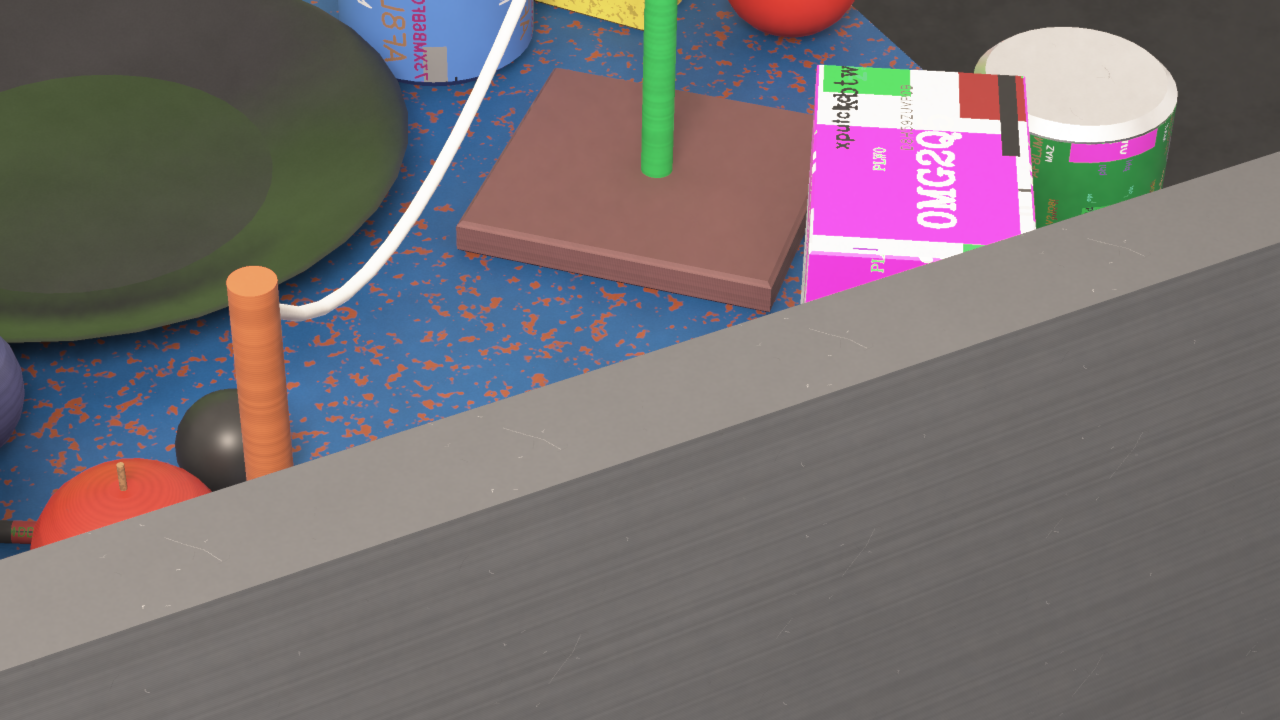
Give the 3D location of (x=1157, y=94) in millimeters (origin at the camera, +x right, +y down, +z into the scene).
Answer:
(186, -96, 954)

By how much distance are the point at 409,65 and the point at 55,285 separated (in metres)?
0.194

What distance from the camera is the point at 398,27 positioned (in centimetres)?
112.6

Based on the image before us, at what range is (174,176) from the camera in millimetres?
1087

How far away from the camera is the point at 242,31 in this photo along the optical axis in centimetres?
115.2

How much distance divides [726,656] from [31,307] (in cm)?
65.4

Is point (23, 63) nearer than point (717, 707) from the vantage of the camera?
No

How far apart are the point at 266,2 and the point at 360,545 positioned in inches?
32.70

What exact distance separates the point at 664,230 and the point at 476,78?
150mm

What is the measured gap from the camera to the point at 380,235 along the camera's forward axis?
3.494 feet

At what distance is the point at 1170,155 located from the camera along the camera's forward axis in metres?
2.259

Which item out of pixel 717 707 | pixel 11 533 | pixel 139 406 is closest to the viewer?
pixel 717 707

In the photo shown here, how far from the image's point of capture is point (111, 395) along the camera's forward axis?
0.984 metres

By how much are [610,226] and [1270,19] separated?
152.9cm

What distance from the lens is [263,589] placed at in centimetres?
35.2

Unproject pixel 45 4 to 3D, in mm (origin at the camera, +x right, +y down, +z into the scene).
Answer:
(-261, -156, 1162)

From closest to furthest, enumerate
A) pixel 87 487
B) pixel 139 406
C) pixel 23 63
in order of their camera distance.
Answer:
pixel 87 487 → pixel 139 406 → pixel 23 63

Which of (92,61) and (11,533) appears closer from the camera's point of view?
(11,533)

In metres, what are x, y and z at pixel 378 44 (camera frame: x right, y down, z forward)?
(-0.112, -0.135, 1.137)

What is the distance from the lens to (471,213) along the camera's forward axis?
1052 millimetres

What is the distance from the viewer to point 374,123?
1.091m

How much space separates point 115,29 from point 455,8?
156 mm

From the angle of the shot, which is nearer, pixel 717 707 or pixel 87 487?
pixel 717 707
